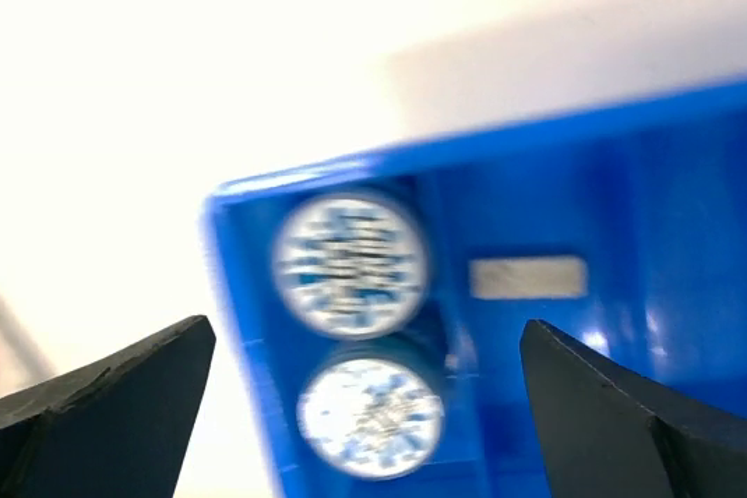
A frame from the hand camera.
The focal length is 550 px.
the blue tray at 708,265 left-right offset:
right: 17 centimeters
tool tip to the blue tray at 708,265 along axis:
9 centimeters
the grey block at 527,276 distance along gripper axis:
9 centimeters
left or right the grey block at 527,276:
right
